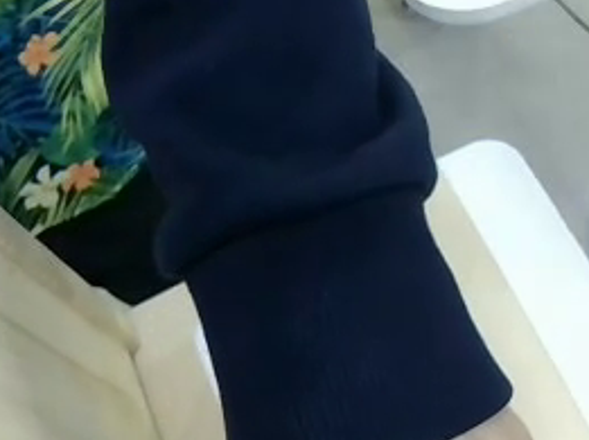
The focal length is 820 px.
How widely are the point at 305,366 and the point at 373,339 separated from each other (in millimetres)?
19

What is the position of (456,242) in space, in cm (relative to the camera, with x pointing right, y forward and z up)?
(7.9, 39.4, -1.0)

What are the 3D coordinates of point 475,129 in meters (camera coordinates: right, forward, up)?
(0.344, 1.547, 0.179)

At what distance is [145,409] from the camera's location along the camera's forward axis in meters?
0.382

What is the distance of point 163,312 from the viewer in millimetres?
418

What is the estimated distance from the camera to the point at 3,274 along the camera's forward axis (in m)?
0.290

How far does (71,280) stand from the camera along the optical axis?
35.0 cm

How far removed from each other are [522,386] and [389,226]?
7.02 inches

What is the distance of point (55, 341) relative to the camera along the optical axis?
1.019ft

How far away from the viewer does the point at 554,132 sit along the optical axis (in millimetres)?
1509

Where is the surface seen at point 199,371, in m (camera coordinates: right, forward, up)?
(-0.048, 0.399, -0.074)

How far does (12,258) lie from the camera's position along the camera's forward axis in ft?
0.993

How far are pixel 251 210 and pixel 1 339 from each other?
11.0 centimetres

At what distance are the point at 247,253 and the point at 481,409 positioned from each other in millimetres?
74

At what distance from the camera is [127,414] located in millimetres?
352

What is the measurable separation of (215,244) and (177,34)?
5.8 cm

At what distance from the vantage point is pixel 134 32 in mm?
225

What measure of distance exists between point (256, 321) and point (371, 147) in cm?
5.4
